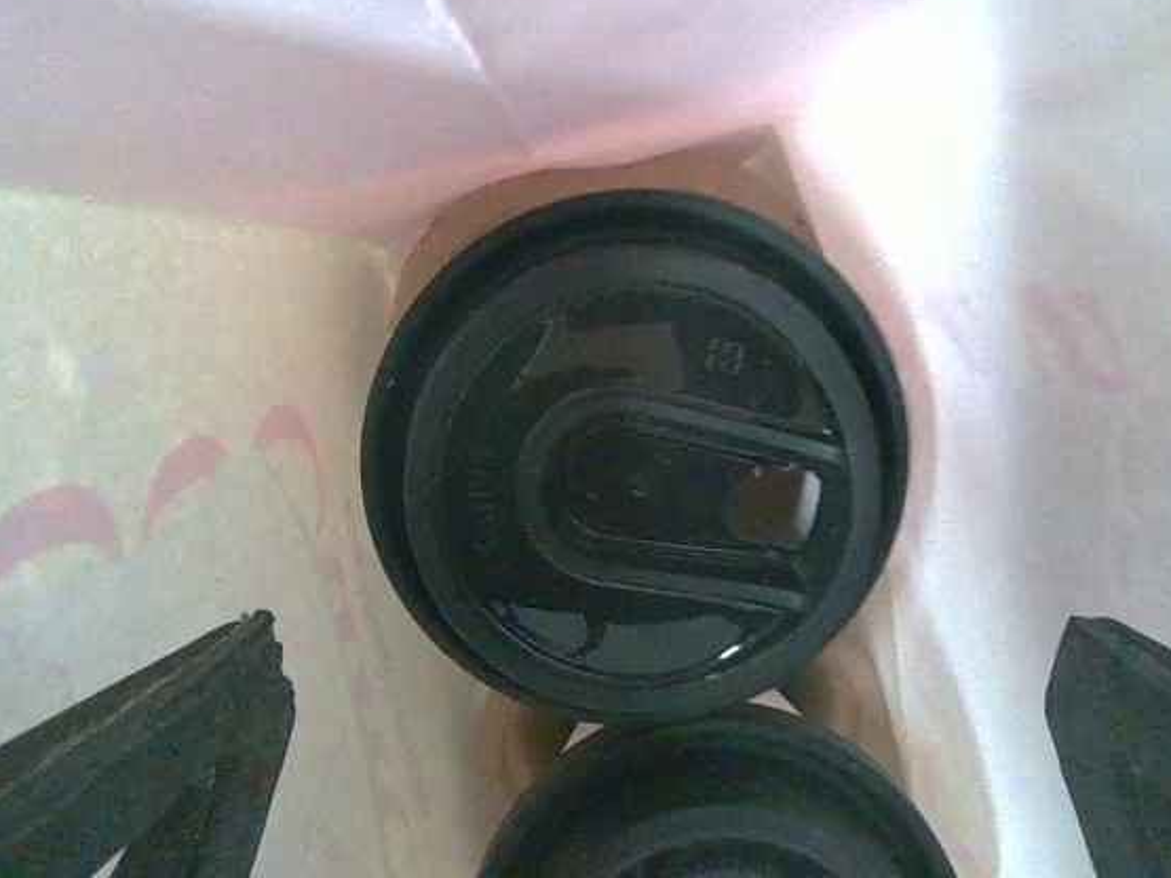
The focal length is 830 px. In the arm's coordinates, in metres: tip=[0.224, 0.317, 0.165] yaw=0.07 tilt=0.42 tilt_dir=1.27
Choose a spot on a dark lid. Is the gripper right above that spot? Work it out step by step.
Dark lid: pixel (638, 433)
Spot straight below the gripper: (633, 572)
Gap right in the image ≈ 0.002 m
Gap up in the image ≈ 0.022 m
Image right, in the arm's axes = (cos(yaw), sin(yaw)) = (cos(0.07), sin(0.07)) = (0.998, 0.070)
Image up, in the arm's axes = (-sin(yaw), cos(yaw)) = (-0.070, 0.998)
Move = gap right × image right + gap up × image up = 0.002 × (0.998, 0.070) + 0.022 × (-0.070, 0.998) = (0.000, 0.022) m
New position = tip + move = (0.224, 0.317) + (0.000, 0.022) = (0.224, 0.339) m
Length of the move = √(0.000² + 0.022²) = 0.022 m
Lined up (within 0.02 m)? 0.022 ≥ 0.02, so no
